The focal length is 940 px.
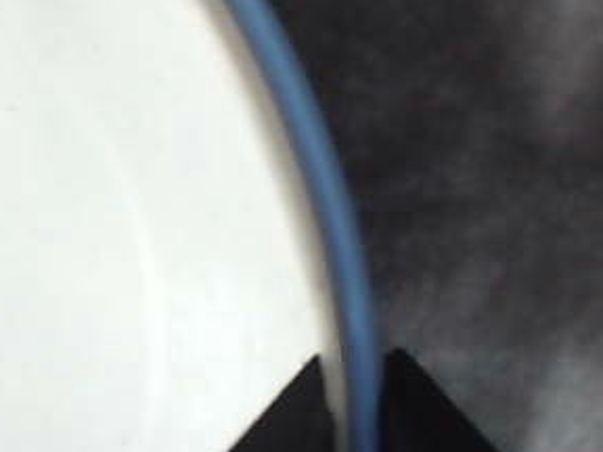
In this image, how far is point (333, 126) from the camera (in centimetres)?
13.3

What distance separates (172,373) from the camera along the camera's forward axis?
14.8cm

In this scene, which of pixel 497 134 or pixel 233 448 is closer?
pixel 233 448

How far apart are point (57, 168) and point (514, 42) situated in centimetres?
7.3

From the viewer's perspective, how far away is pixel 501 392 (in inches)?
5.19

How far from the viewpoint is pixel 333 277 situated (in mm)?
122

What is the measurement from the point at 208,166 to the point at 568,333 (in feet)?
0.177

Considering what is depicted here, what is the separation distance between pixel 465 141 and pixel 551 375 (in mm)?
34

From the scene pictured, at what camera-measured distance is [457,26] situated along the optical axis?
120 mm

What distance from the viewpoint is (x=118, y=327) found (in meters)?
0.151

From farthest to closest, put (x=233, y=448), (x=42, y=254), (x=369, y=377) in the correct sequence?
(x=42, y=254) → (x=369, y=377) → (x=233, y=448)

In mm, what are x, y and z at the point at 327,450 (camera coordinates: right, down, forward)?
(3, 24, 105)

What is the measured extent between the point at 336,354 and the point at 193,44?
0.148ft

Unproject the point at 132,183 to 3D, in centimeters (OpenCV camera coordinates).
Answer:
(-2.5, -0.6, 14.1)

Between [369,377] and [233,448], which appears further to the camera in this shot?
[369,377]

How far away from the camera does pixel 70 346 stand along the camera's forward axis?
15.7 cm

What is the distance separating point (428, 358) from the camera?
0.136m

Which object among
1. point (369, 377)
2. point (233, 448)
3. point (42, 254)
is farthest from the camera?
point (42, 254)

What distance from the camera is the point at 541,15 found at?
114 millimetres

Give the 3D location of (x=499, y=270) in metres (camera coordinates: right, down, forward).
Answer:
(0.027, 0.006, 0.127)

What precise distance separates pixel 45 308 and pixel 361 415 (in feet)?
0.209
